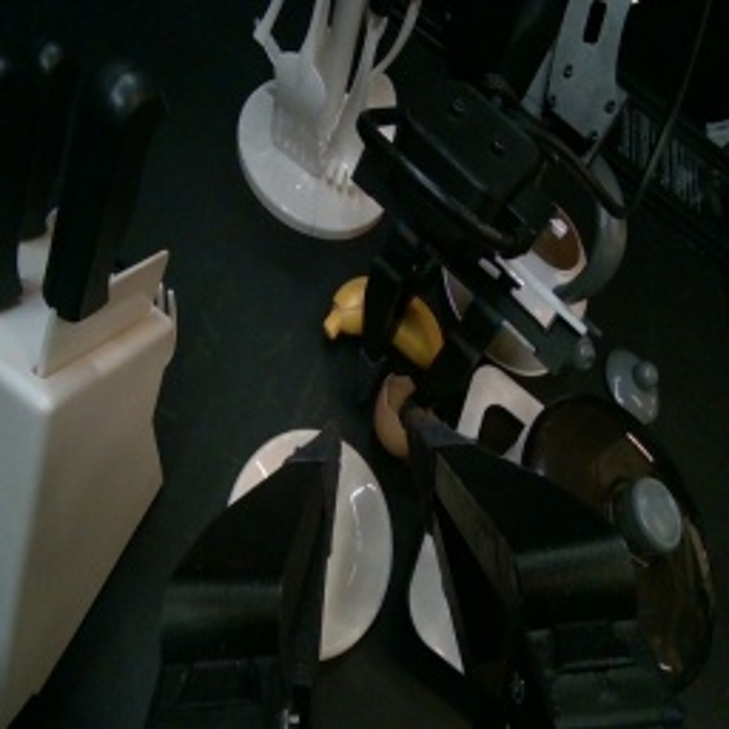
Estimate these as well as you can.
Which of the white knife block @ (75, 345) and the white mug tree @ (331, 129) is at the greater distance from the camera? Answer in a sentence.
Between the white knife block @ (75, 345) and the white mug tree @ (331, 129), the more distant from the lens is the white mug tree.
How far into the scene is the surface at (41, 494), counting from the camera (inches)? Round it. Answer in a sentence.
From where the picture was taken, the surface at (41, 494) is about 5 inches away.
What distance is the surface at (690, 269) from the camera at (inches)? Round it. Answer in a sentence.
The range from the camera to the surface at (690, 269) is 19 inches.
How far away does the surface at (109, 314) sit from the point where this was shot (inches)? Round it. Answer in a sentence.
In camera coordinates, the surface at (109, 314) has a depth of 6 inches.
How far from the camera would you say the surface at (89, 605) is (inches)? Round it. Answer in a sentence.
From the look of it, the surface at (89, 605) is 8 inches from the camera.
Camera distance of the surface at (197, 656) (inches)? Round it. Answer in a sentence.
The surface at (197, 656) lies at roughly 3 inches from the camera.
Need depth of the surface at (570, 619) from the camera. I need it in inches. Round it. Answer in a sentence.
From the lens, the surface at (570, 619) is about 3 inches away.
